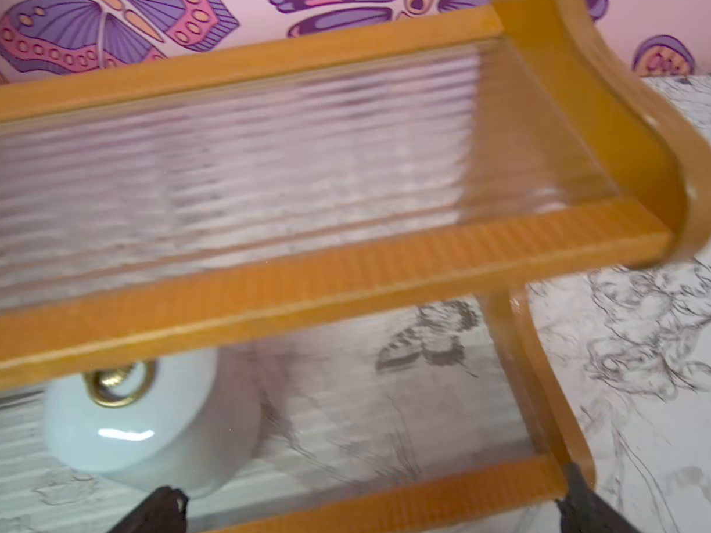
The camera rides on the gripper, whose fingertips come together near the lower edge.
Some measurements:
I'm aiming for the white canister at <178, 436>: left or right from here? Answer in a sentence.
To grasp the white canister at <178, 436>, the jaws have to slide left.

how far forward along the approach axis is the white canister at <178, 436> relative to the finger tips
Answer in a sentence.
The remaining forward travel before the fingers are even with the white canister at <178, 436> is 53 mm.

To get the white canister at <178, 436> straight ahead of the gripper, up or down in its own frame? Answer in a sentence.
For pointing at the white canister at <178, 436>, the required vertical shift in the gripper's own frame is down.

